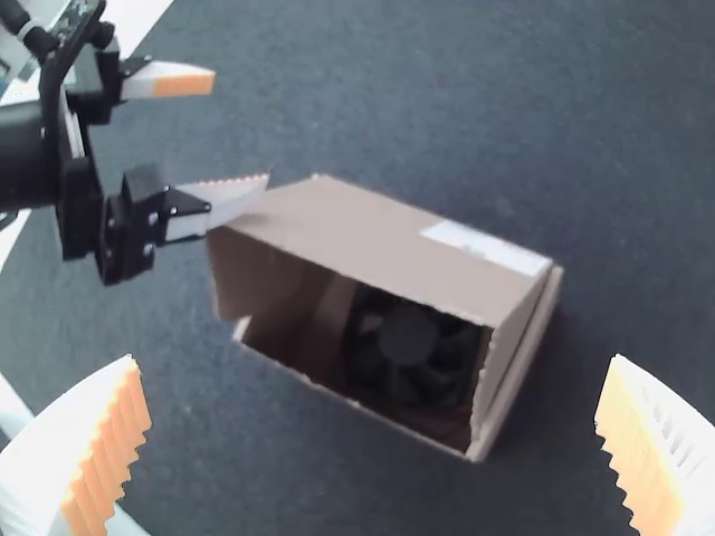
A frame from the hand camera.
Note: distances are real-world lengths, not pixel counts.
### How far are the spot at pixel (504, 168) and the spot at pixel (649, 98) from each other?
6.0 inches

### Compare the spot at pixel (590, 373) with the white rectangular label: which one is closer to the camera?
The white rectangular label

